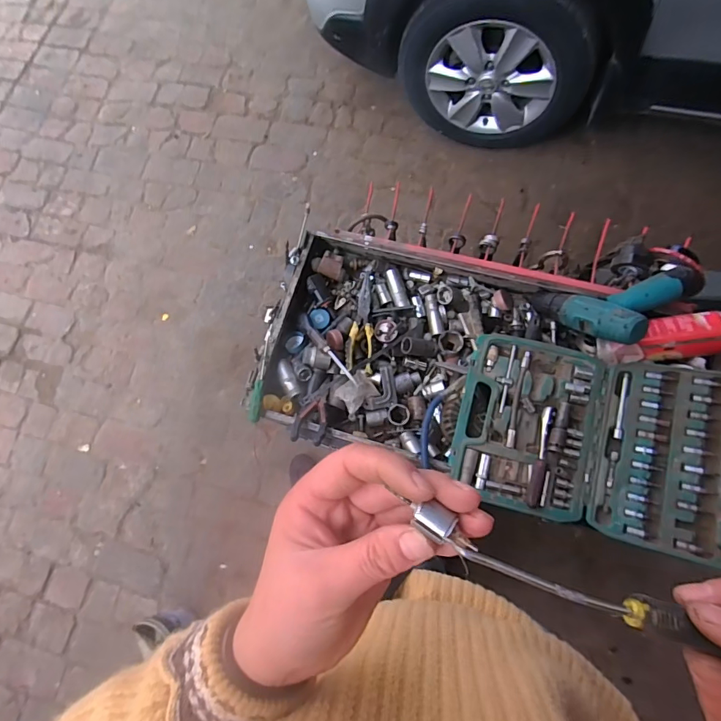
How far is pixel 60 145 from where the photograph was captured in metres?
1.92

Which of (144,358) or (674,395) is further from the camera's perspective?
(144,358)

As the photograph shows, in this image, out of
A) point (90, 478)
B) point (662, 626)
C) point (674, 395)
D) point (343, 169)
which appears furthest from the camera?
point (343, 169)

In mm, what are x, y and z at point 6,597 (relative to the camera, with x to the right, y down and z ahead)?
(-1091, 729, 1368)

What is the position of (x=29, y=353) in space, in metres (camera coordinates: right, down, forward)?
(-1.216, -0.026, 1.631)

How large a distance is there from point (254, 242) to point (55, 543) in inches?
47.00

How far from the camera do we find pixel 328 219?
166.6 centimetres

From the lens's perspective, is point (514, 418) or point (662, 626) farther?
point (514, 418)

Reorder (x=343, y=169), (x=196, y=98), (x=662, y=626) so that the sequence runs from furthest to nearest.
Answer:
(x=196, y=98), (x=343, y=169), (x=662, y=626)

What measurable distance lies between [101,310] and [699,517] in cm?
181.1

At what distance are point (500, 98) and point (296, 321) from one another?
1.10m

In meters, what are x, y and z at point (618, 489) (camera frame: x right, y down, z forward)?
(0.353, 0.177, 0.608)

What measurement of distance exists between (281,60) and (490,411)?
71.97 inches

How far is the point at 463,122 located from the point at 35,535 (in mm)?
1954

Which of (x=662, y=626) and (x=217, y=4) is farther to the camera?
(x=217, y=4)

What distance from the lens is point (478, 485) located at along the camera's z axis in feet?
2.11

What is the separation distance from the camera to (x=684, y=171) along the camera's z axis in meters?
1.45

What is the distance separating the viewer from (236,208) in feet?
5.60

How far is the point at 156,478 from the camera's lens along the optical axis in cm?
146.0

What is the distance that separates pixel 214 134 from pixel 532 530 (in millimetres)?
1866

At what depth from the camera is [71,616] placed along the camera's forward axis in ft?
4.46

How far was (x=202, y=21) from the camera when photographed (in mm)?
1987

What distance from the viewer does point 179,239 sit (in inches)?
67.26
